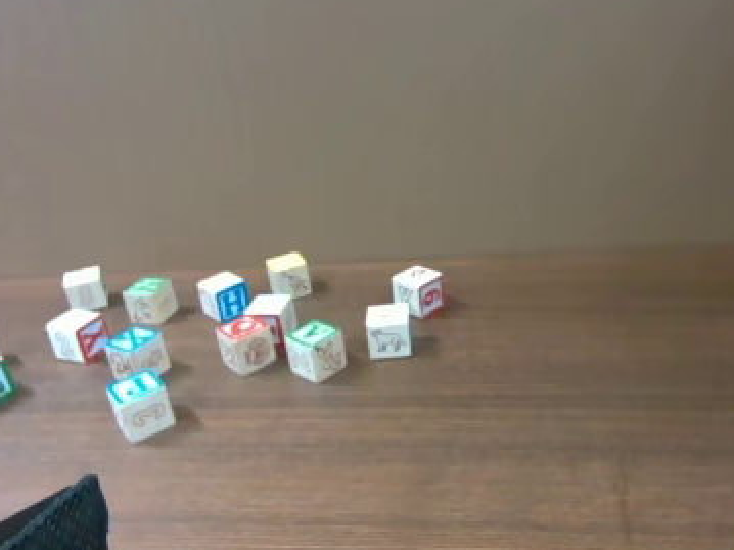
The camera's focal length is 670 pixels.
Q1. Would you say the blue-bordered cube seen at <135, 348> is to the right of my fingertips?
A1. No.

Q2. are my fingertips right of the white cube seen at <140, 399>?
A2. Yes.

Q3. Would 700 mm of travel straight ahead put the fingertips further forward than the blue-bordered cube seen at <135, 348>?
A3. Yes.

